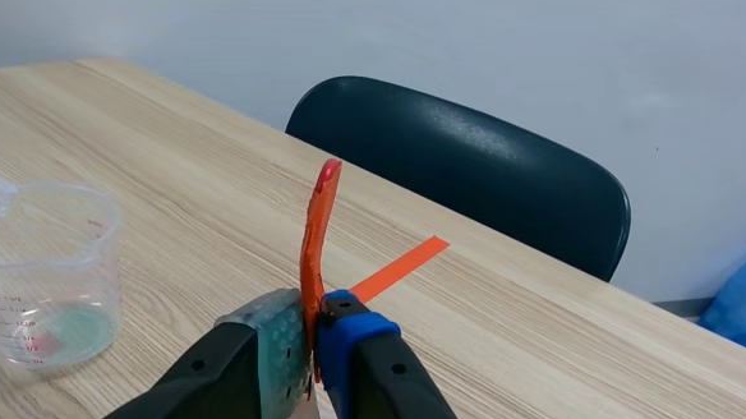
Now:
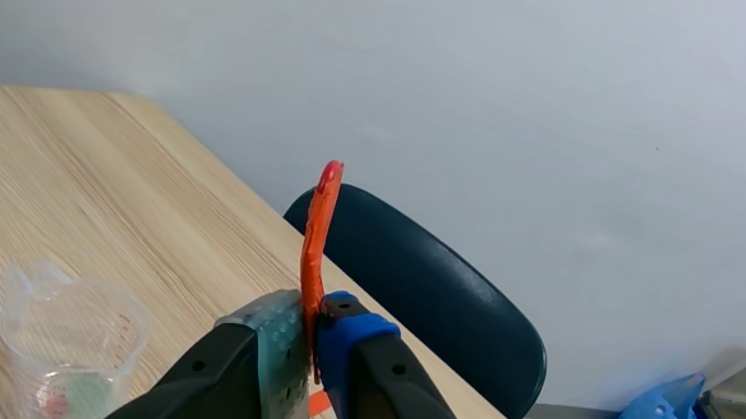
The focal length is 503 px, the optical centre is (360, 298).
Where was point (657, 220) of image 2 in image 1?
[717, 55]
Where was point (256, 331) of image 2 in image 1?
on the gripper
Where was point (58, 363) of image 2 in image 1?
[40, 302]
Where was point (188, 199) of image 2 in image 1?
[175, 133]
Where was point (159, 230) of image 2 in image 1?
[145, 165]
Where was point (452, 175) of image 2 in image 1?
[466, 62]
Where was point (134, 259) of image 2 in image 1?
[121, 194]
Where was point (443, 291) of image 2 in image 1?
[483, 159]
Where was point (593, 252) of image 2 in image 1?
[647, 114]
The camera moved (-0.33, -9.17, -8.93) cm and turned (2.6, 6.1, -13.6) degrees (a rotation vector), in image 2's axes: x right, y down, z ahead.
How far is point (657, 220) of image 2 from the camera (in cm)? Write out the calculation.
In image 1: (717, 55)
Lens distortion: small
With the camera's turn undone = (717, 55) rotated by (-2.6, -6.1, 13.6) degrees = (677, 174)
Disparity in y = 174 - 220 = -46 px
Pixels from centre = 174 - 298 = -124 px
Depth = (focal length · move down - pixels from centre · move ahead) / disparity = (503 · (-9.17) - (-124) · (-8.93)) / (-46) = (-4612.51 - 1107.32) / (-46) = -5719.83 / (-46) = 124.3 cm
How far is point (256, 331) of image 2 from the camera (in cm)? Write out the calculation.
In image 1: it moves with the camera, so can't triangulate
Estimated depth ≈ 10.2 cm
